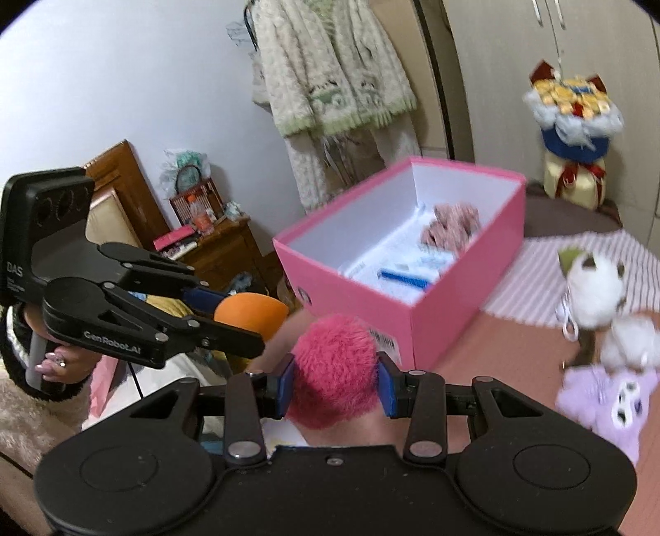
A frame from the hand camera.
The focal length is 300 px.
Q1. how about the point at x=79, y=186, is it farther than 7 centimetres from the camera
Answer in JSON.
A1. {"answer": true}

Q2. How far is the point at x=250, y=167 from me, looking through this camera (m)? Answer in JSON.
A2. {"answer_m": 1.476}

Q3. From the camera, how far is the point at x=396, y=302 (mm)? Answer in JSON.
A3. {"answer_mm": 231}

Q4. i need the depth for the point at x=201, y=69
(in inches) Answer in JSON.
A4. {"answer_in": 42.4}

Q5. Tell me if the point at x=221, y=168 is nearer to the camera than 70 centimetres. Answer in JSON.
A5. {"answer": false}

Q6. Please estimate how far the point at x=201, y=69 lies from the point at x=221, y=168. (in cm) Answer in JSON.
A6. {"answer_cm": 54.2}

